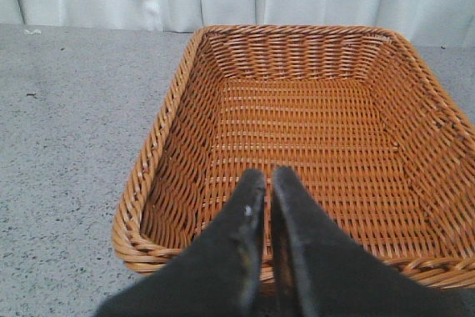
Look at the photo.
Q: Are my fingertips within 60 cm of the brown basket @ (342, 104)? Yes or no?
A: yes
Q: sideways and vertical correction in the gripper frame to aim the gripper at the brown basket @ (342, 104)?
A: 8.5 cm right, 8.7 cm down
